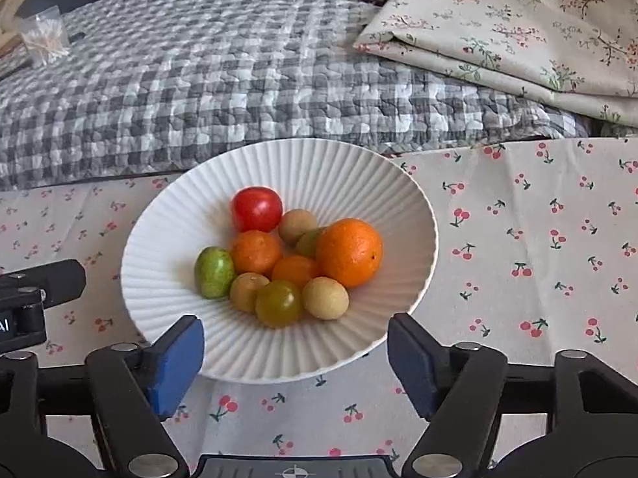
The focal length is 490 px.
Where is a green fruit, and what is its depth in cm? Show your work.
Pixel: (214, 267)
Edge pixels: (215, 247), (215, 298)
Apparent size = 298 − 247 = 51 px
Real size ≈ 3.5 cm
Depth = focal length × real size ÷ apparent size = 490 × 3.5 ÷ 51 = 33.6 cm
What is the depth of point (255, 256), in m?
0.327
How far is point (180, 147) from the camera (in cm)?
46.2
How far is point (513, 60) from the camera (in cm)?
40.4
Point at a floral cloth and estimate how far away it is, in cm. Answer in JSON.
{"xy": [568, 41], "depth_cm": 43.2}
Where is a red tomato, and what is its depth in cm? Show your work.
Pixel: (257, 206)
Edge pixels: (230, 209), (282, 209)
Apparent size = 282 − 230 = 52 px
Real size ≈ 3.8 cm
Depth = focal length × real size ÷ apparent size = 490 × 3.8 ÷ 52 = 35.8 cm
